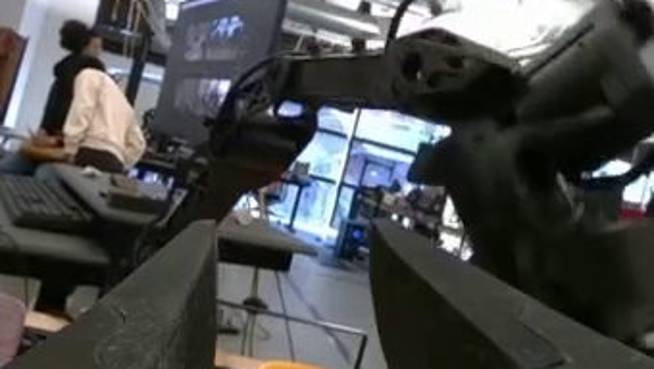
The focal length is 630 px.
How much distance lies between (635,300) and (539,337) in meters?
0.249

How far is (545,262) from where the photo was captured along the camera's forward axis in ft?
1.036

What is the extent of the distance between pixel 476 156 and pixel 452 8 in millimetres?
4763

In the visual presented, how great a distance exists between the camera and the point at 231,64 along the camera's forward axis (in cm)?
126.3

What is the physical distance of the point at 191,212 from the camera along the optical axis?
0.640m

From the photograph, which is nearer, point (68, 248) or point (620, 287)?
point (620, 287)

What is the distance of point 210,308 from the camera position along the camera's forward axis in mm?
91

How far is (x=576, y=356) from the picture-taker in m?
0.065

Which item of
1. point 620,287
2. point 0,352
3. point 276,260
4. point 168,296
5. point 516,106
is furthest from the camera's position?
point 276,260

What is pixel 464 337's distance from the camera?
0.242 feet

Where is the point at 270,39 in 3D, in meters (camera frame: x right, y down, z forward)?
(-0.108, -0.273, 1.150)

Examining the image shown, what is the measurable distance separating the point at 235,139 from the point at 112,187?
89.2 centimetres

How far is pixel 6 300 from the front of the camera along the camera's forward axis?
2.013 ft

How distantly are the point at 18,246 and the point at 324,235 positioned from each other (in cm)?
408.5

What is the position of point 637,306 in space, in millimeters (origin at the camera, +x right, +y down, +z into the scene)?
(131, 51, 290)

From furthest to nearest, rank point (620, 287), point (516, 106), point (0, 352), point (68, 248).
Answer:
point (68, 248)
point (0, 352)
point (516, 106)
point (620, 287)

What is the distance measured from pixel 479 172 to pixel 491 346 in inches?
11.14

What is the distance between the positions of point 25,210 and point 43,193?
0.184 m

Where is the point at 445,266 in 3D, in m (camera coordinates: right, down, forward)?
(0.015, 0.011, 0.088)

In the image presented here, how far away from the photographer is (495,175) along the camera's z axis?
0.338 m

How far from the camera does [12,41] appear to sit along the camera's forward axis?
481.7cm

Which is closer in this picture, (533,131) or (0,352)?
(533,131)
